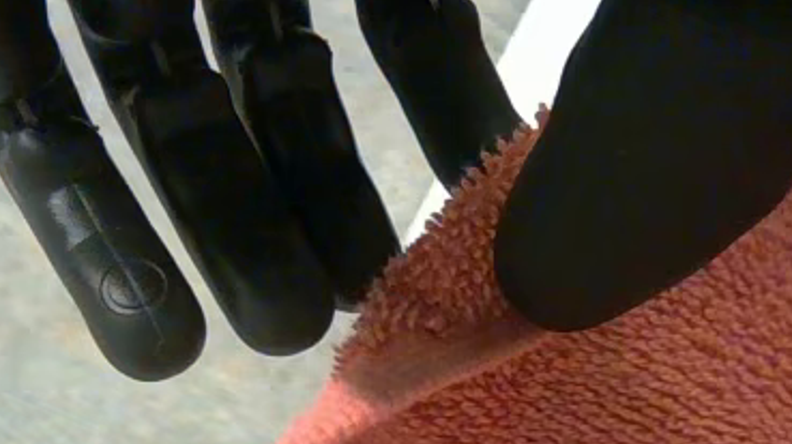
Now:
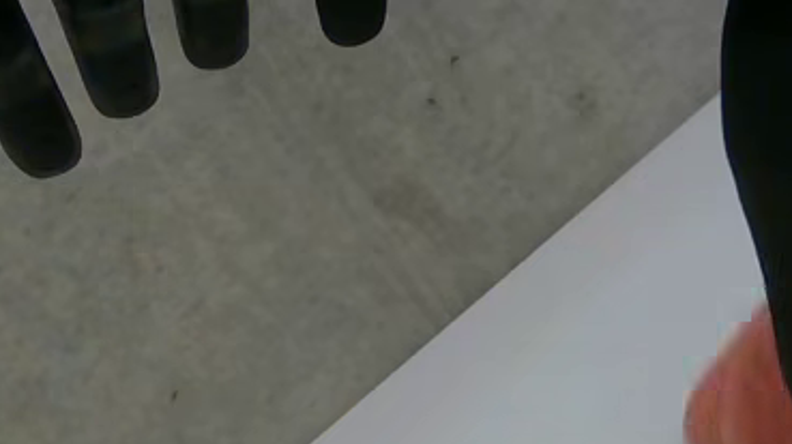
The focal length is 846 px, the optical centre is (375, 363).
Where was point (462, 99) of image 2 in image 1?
out of view
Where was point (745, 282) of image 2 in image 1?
out of view
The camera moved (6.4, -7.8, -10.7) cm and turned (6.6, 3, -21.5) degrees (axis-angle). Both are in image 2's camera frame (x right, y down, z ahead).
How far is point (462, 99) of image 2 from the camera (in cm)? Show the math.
In image 1: out of view, so can't triangulate
Depth ≈ 69.1 cm
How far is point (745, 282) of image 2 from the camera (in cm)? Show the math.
In image 1: out of view, so can't triangulate
Depth ≈ 41.8 cm
